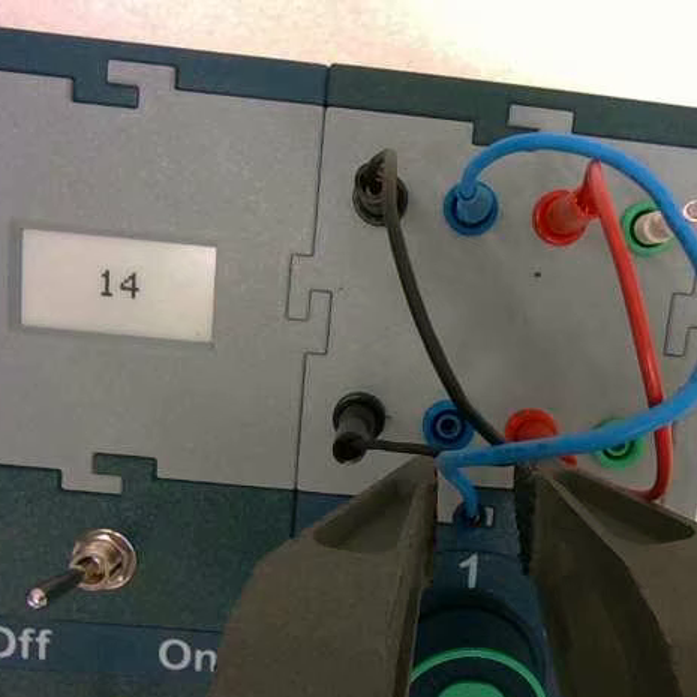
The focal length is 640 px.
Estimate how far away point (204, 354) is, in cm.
16.6
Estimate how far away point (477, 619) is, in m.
0.170
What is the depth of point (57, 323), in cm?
16.4
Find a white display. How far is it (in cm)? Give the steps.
Location: (116, 285)
Opposite edges: (21, 276), (213, 294)
Size in the image = sqrt((213 - 21)^2 + (294 - 276)^2) = 193 px
Real size ≈ 4.9 cm
Distance from the camera = focal length * real size / size in the image = 640 * 4.9 / 193 = 16.2 cm
